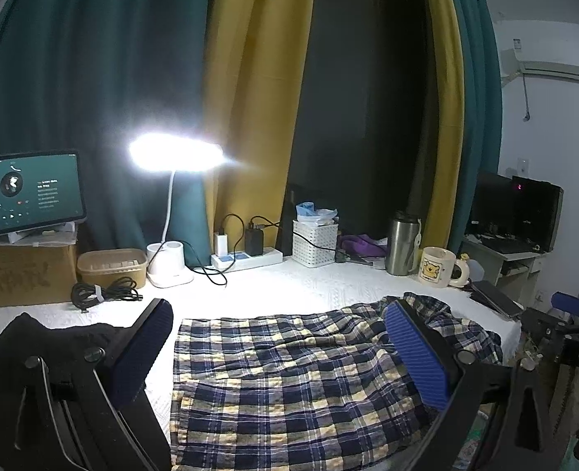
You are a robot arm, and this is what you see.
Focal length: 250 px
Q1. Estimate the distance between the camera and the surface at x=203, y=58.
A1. The surface at x=203, y=58 appears at a camera distance of 413 mm.

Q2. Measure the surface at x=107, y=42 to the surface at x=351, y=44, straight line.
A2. The straight-line distance between the surface at x=107, y=42 and the surface at x=351, y=44 is 797 mm.

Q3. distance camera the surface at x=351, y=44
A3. Relative to the camera, the surface at x=351, y=44 sits at a depth of 718 mm.

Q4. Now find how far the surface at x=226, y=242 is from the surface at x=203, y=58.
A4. As the crow flies, the surface at x=203, y=58 to the surface at x=226, y=242 is 454 mm.

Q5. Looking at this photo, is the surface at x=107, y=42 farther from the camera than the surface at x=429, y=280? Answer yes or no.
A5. no

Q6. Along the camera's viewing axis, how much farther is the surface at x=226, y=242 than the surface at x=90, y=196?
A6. The distance from the camera to the surface at x=226, y=242 exceeds that to the surface at x=90, y=196 by 207 mm.

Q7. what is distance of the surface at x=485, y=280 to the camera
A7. The picture puts the surface at x=485, y=280 at a depth of 530 mm.

